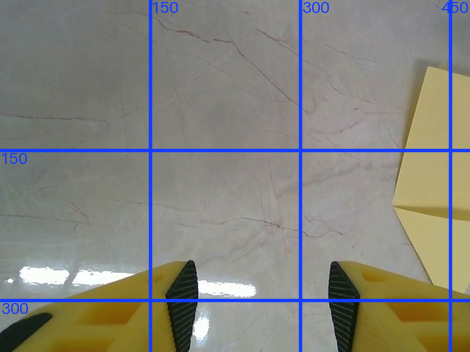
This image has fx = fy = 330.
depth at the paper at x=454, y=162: 9.7 inches
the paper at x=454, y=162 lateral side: Right
